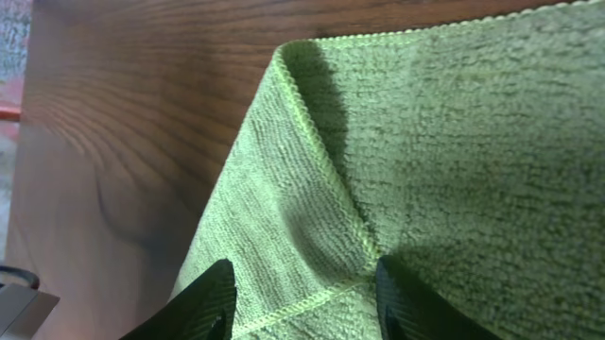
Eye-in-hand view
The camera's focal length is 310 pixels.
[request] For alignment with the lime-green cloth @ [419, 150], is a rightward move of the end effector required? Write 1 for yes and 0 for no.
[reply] 1
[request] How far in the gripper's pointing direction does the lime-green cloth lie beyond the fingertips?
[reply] The lime-green cloth is 15 millimeters ahead.
